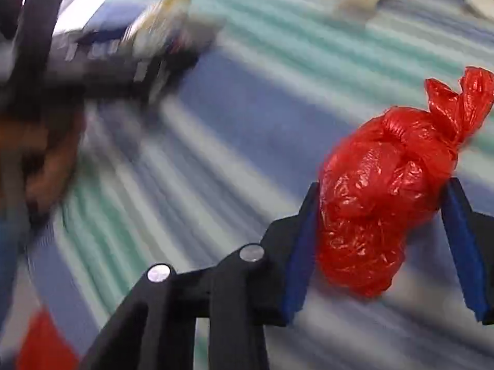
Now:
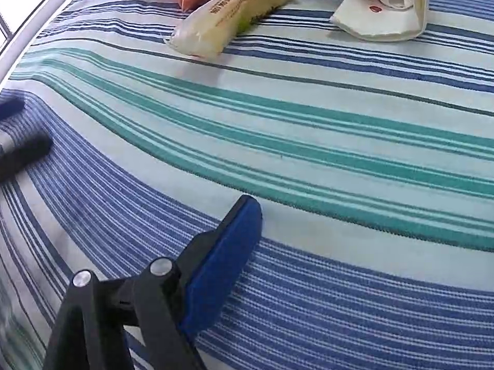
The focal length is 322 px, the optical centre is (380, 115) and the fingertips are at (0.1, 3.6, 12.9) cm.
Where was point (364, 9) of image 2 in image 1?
out of view
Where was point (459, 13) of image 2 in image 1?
out of view
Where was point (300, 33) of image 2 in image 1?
[436, 3]
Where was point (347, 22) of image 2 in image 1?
[477, 4]
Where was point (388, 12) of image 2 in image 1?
out of view
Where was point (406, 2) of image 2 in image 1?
out of view
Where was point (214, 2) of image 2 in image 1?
out of view
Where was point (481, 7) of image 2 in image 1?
out of view
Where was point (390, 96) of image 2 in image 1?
out of view
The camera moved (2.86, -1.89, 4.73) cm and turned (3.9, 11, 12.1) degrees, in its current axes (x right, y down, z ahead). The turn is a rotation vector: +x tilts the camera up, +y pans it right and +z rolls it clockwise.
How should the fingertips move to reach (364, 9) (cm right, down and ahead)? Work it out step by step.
Same point in image 1: out of view, so can't triangulate
Depth ≈ 18.0 cm
Right of the camera ≈ -1.0 cm
Down from the camera ≈ -6.2 cm
Offset = (right, down, depth) − fingertips = (-1.0, -6.2, 18.0) − (0.1, 3.6, 12.9) = (-1.1, -9.8, 5.1) cm
Would closing now pinch that exact spot? no
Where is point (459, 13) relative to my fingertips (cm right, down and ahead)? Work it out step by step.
Same point in image 1: out of view, so can't triangulate
Depth ≈ 18.8 cm
Right of the camera ≈ 4.9 cm
Down from the camera ≈ -6.3 cm
Offset = (right, down, depth) − fingertips = (4.9, -6.3, 18.8) − (0.1, 3.6, 12.9) = (4.8, -9.9, 5.9) cm
Would closing now pinch that exact spot? no
